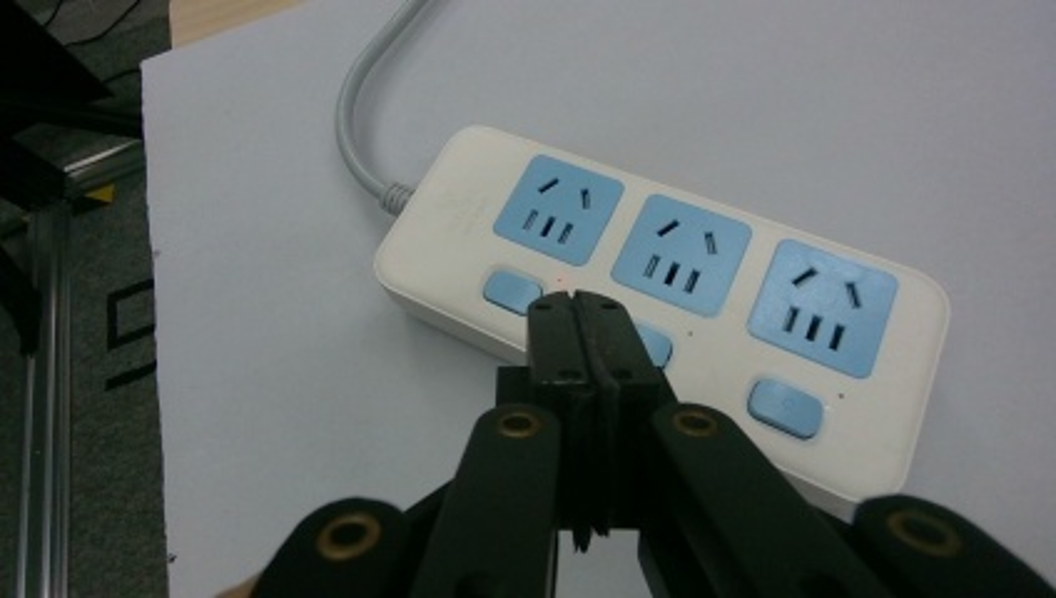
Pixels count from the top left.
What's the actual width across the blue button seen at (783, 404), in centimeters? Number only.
1.1
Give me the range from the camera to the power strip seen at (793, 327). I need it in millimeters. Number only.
153
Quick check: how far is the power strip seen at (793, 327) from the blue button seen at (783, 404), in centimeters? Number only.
2.3
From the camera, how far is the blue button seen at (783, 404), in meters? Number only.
0.143
